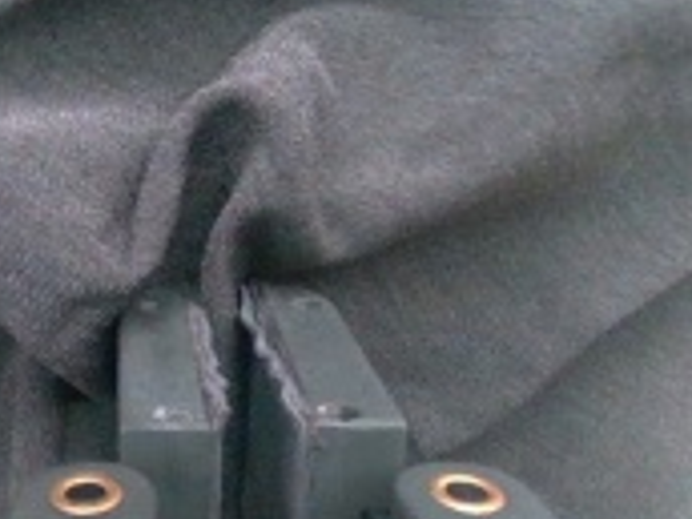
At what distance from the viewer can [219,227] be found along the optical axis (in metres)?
0.099

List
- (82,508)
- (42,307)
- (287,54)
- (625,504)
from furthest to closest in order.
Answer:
(625,504) > (287,54) > (42,307) > (82,508)

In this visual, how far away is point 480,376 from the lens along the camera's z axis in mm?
115

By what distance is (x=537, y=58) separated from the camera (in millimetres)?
116

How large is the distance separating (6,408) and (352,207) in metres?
0.048

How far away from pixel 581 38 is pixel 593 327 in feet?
0.118

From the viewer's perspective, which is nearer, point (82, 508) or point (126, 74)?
point (82, 508)

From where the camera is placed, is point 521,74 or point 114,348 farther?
point 521,74

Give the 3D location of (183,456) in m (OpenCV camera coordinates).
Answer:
(-0.014, 0.017, 0.076)

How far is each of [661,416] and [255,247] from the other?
6.6 centimetres

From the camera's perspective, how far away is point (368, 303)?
111 mm

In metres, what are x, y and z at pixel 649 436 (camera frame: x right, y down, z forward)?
(0.041, 0.025, 0.134)

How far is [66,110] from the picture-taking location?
98 mm

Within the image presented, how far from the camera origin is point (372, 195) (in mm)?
106

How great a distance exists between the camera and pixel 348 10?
4.77 inches

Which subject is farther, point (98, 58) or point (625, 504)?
point (625, 504)

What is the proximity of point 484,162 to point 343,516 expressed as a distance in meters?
0.050

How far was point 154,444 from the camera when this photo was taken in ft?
0.247

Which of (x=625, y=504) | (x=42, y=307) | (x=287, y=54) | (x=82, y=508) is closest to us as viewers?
(x=82, y=508)

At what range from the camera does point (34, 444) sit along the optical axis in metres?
0.093

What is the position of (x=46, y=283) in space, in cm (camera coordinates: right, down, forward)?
(-3.2, 0.2, 9.0)

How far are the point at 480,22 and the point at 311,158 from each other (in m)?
0.031

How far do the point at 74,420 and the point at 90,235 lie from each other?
2.1cm
